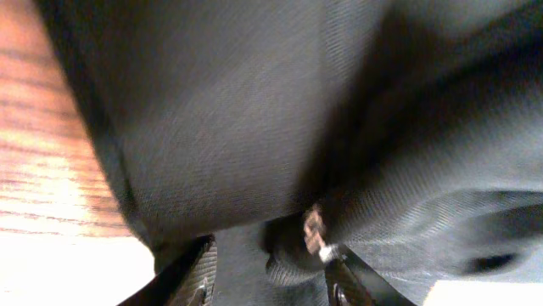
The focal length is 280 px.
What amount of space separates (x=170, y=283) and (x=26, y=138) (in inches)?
1.93

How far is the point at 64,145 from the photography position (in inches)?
2.71

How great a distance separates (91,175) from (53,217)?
17 mm

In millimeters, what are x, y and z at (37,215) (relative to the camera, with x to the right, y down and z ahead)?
(-65, 17, 75)

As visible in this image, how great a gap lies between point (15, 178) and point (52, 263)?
0.030 metres

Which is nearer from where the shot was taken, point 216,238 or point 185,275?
point 185,275

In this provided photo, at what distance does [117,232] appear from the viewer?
0.284ft

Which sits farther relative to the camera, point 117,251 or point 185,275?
point 117,251

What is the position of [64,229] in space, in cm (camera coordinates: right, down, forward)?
(-6.1, 2.2, 7.9)

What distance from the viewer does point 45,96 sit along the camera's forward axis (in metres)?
0.063

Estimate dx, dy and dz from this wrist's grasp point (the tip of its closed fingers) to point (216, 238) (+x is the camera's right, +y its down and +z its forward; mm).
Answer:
(-20, -2, 8)

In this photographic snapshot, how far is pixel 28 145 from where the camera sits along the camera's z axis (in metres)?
0.066

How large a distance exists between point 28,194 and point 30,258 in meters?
0.023

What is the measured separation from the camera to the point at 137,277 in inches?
3.80

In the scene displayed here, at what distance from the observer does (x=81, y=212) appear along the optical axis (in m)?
0.079

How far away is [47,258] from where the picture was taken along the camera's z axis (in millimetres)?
82

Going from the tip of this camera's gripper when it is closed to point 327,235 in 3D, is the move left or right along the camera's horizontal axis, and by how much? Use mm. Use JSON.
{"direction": "right", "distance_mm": 21}

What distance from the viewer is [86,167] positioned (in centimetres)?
7.3

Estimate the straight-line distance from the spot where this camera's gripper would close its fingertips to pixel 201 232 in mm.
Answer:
25

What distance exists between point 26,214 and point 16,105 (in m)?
0.031

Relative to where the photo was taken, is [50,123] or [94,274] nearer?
[50,123]

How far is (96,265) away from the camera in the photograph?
8.8 centimetres

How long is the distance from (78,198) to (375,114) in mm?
97

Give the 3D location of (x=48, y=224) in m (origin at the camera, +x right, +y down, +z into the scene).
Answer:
(-0.063, 0.020, 0.077)
